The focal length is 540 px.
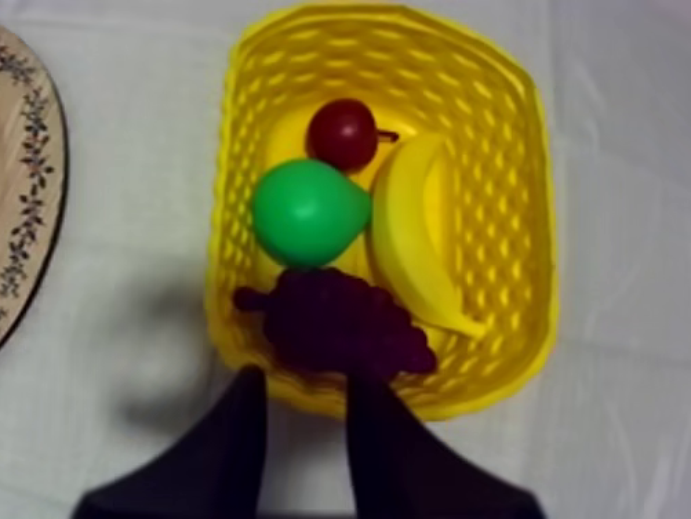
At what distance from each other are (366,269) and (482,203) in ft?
0.282

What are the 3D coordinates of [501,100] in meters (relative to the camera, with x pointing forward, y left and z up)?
(0.311, -0.096, 0.098)

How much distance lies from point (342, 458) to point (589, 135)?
32.1 cm

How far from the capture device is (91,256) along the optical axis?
0.316 metres

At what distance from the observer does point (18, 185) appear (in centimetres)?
30.3

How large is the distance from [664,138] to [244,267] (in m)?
0.402

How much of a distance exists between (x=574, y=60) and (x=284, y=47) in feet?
0.914

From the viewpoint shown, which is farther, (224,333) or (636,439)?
(636,439)

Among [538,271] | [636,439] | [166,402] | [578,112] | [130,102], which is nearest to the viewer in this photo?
[538,271]

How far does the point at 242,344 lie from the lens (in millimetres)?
233

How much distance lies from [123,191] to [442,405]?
23.6cm

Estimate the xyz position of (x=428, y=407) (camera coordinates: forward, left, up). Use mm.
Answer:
(244, -39, -70)

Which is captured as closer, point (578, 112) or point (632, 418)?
point (632, 418)

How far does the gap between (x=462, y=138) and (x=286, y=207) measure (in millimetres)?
138

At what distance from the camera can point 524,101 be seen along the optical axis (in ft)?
0.966

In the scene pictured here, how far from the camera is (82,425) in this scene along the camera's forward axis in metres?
0.296

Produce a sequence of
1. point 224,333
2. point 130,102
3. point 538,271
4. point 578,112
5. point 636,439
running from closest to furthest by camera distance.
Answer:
1. point 224,333
2. point 538,271
3. point 130,102
4. point 636,439
5. point 578,112

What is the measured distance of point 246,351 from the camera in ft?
0.760

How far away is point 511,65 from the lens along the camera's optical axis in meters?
0.286

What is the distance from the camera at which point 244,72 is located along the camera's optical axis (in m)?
0.266

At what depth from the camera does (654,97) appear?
438mm

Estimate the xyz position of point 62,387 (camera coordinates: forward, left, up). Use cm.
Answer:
(29.8, 17.8, -8.1)

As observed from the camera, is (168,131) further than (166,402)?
Yes
